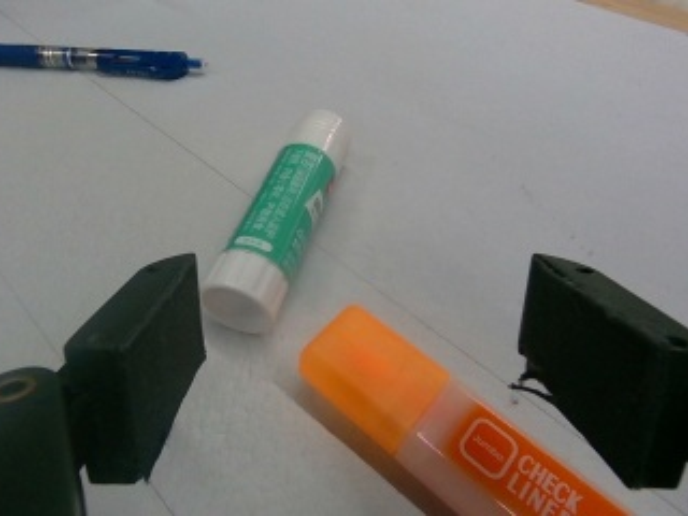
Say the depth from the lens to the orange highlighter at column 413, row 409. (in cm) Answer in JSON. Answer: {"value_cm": 12.2}
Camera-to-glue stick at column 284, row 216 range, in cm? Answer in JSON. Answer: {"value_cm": 15.6}
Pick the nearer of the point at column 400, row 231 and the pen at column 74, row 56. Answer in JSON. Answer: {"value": "point at column 400, row 231"}
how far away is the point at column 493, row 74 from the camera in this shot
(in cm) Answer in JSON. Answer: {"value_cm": 27.1}
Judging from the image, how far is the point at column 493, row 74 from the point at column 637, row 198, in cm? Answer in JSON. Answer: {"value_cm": 11.0}
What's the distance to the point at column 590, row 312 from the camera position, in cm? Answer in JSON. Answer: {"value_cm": 8.1}
